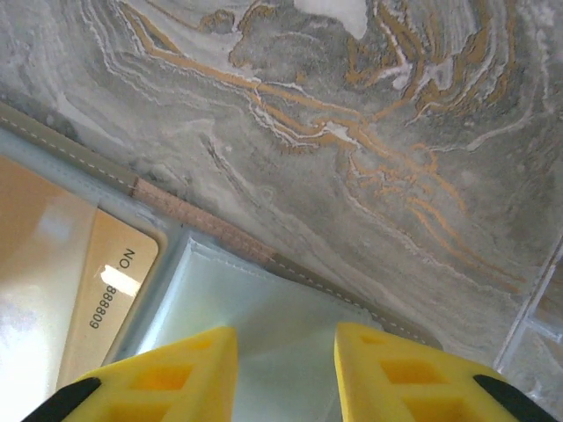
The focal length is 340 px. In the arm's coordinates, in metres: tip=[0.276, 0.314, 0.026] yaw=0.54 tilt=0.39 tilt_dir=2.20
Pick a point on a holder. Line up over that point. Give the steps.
Holder: pixel (264, 308)
Going straight down, the gripper lands at: (287, 333)
Offset right in the picture ≈ -0.007 m
Offset up in the picture ≈ 0.008 m
Picture right, in the arm's axes = (cos(yaw), sin(yaw)) = (cos(0.54), sin(0.54)) = (0.858, 0.514)
Picture up, in the arm's axes = (-sin(yaw), cos(yaw)) = (-0.514, 0.858)
Move = offset right × picture right + offset up × picture up = -0.007 × (0.858, 0.514) + 0.008 × (-0.514, 0.858) = (-0.010, 0.003) m
New position = tip + move = (0.276, 0.314) + (-0.010, 0.003) = (0.266, 0.317) m
Distance to move = √((-0.010)² + 0.003²) = 0.010 m
Lined up before the move (within 0.02 m)? 0.010 < 0.02, so yes
